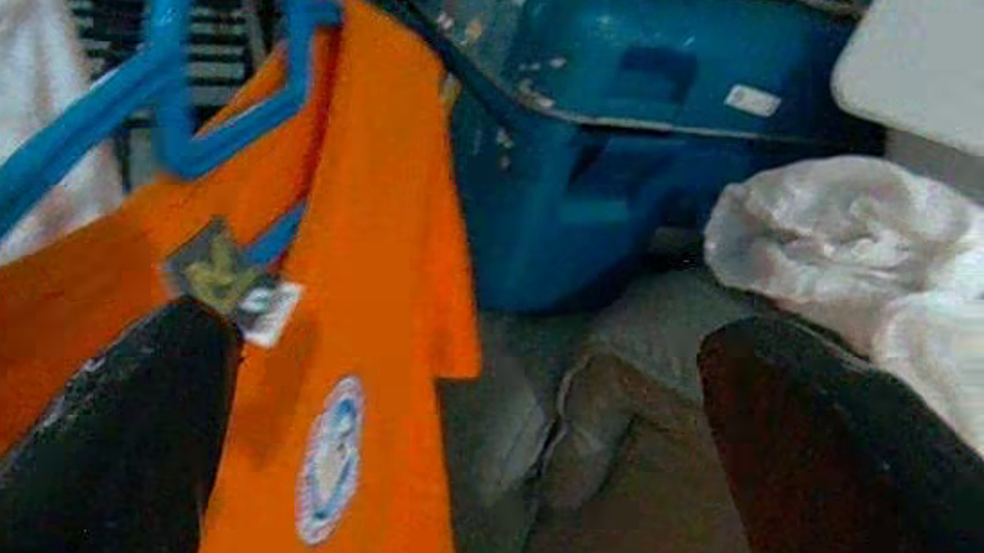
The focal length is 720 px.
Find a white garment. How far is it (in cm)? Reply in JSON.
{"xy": [862, 246], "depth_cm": 42.9}
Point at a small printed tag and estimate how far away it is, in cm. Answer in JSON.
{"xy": [746, 99], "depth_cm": 54.2}
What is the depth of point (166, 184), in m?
0.18
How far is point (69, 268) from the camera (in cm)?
15.3
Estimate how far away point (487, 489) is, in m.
0.65
